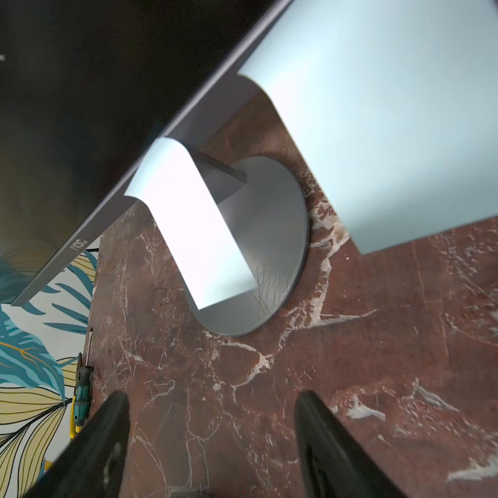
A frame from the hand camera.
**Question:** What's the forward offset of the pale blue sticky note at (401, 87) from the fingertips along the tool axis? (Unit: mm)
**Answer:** 20 mm.

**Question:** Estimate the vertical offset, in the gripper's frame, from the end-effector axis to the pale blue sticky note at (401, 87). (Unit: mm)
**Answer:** Up by 90 mm.

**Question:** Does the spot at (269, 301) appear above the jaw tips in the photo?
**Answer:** Yes.

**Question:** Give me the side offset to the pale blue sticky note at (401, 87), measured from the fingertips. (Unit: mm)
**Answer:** Right by 49 mm.

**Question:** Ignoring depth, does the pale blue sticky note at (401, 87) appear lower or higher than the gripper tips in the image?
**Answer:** Higher.

